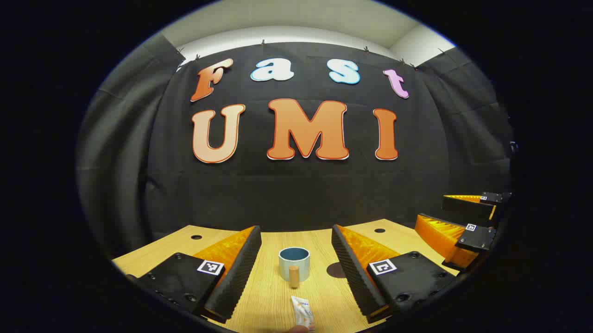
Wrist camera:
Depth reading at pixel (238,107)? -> 0.741 m.
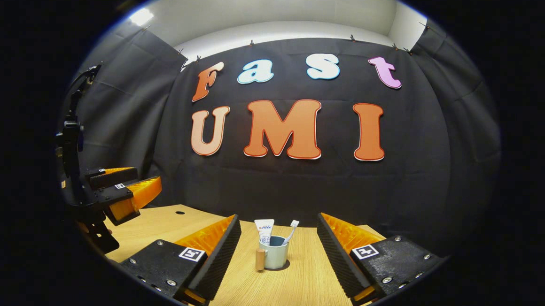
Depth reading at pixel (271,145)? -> 0.696 m.
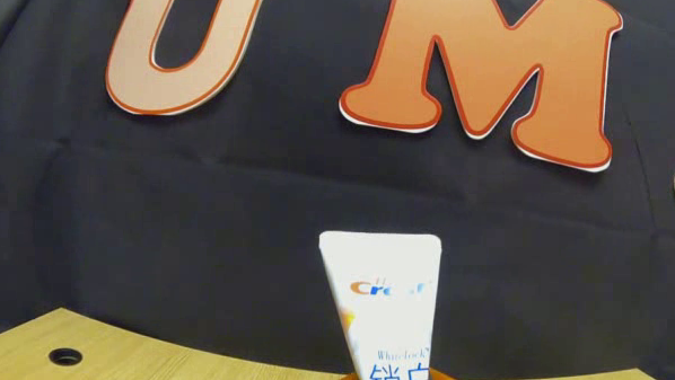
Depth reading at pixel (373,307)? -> 0.114 m.
